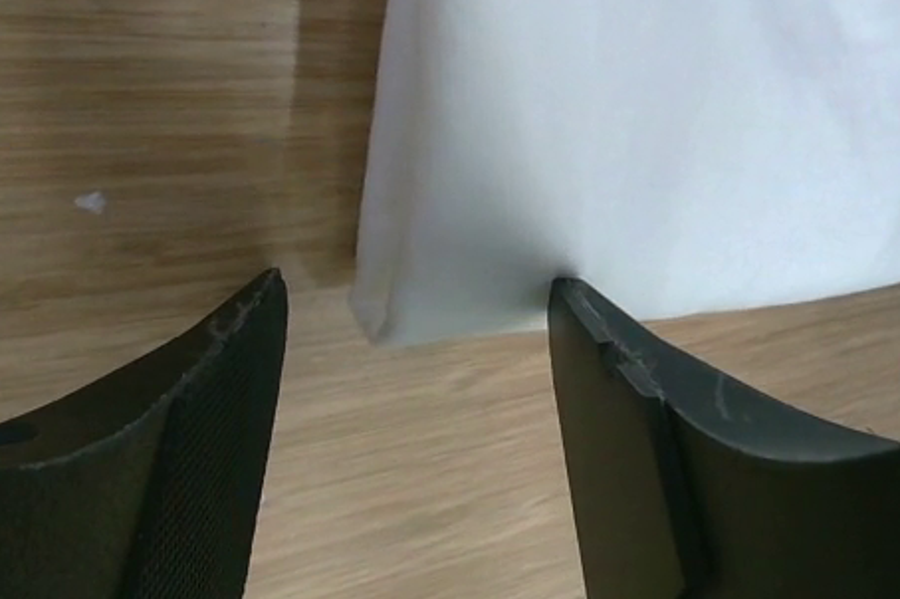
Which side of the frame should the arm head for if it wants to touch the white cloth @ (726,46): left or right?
Right.

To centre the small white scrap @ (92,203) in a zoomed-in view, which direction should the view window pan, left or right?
Left.

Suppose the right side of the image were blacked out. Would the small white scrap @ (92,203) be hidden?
No.

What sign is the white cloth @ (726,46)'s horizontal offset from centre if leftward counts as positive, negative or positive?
Negative.

